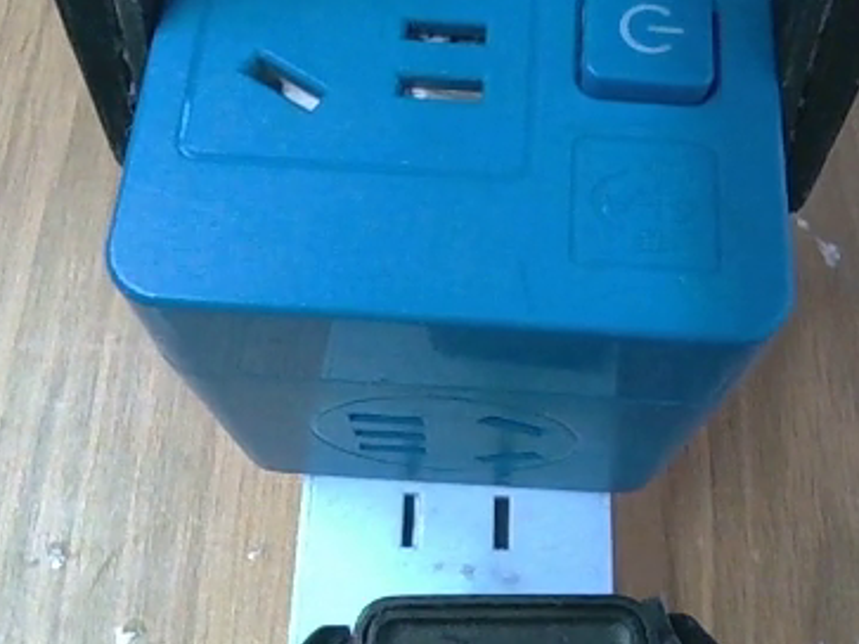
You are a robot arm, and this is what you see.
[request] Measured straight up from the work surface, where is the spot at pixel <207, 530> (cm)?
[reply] 0.0 cm
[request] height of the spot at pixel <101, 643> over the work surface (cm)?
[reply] 0.0 cm
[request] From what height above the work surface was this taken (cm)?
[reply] 15.6 cm
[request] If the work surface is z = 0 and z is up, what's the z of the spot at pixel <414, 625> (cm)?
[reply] 7.6 cm
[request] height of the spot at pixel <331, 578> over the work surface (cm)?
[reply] 3.1 cm
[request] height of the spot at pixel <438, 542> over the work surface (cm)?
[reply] 3.2 cm
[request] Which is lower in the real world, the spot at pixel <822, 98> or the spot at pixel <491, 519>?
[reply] The spot at pixel <491, 519>
